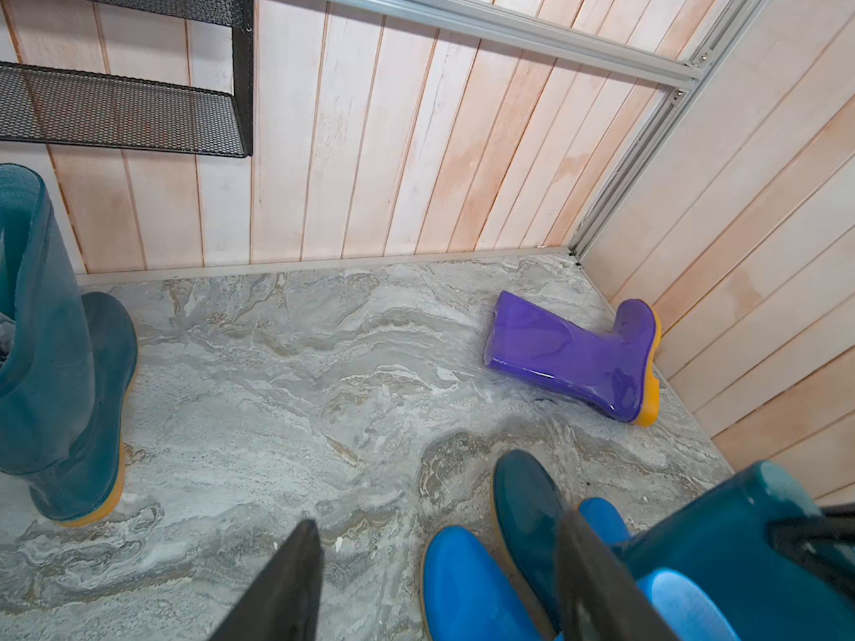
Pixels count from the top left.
**After going 2.1 inches forward, am I still short of the dark teal boot at (36,417)?**
Yes.

**Q: lateral offset of the dark teal boot at (36,417) from the end effector's fingertips. (Unit: inches)**
9.2 left

